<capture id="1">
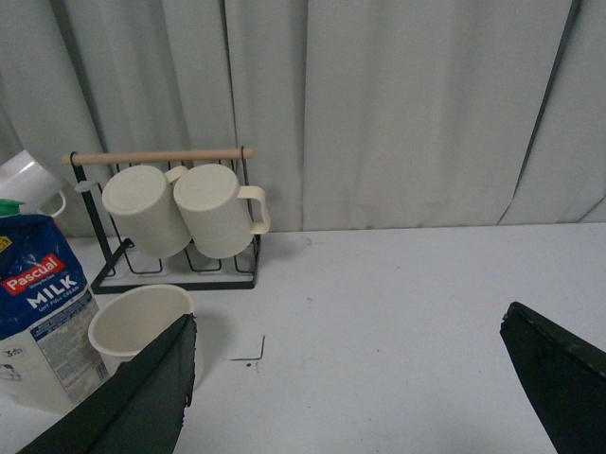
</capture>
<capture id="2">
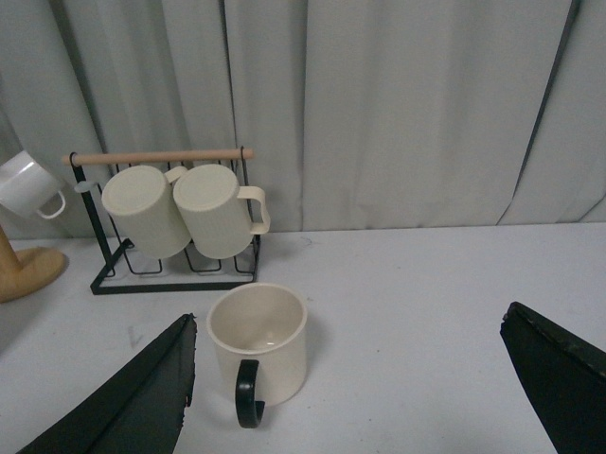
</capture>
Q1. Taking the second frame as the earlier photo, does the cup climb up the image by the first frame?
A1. yes

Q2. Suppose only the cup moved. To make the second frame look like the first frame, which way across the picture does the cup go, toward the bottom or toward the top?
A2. toward the top

